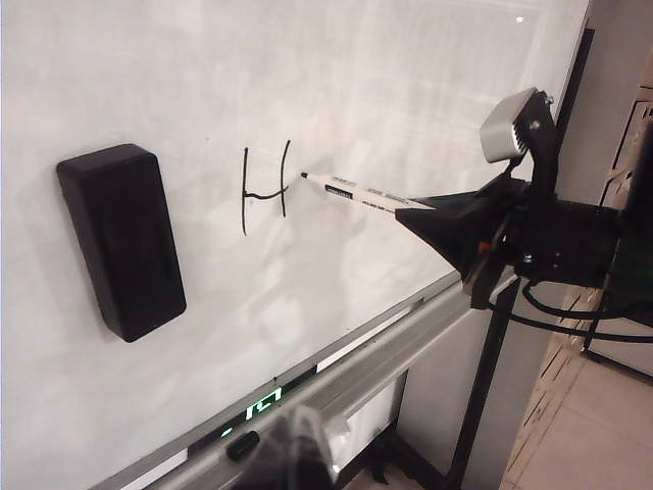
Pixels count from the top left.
Guess how far the whiteboard tray at pixel (389, 352) is from the lens.
About 65.9 cm
If I'm looking through this camera, how far away is the marker?
About 40.9 cm
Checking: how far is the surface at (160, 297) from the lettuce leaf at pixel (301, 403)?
Not in frame
Find the depth of the black eraser block.
About 28.2 cm
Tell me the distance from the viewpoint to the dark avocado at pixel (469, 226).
Not found
